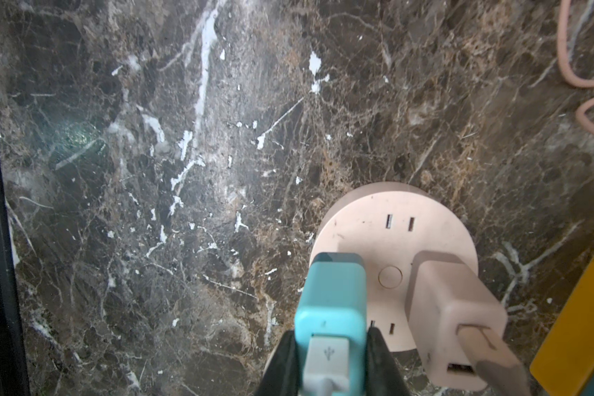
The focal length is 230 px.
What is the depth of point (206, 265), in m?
0.182
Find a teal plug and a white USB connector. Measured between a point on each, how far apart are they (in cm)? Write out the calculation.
Teal plug: pixel (330, 313), depth ≈ 7.9 cm
White USB connector: pixel (326, 365), depth ≈ 7.0 cm
Difference in the image plane ≈ 1.1 cm
Depth difference = 7.9 - 7.0 = 0.9 cm
Distance = √(difference in the image plane² + depth difference²) = √(1.1² + 0.9²) = 1.4 cm
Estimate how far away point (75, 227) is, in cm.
18.3
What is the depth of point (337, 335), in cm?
7.9
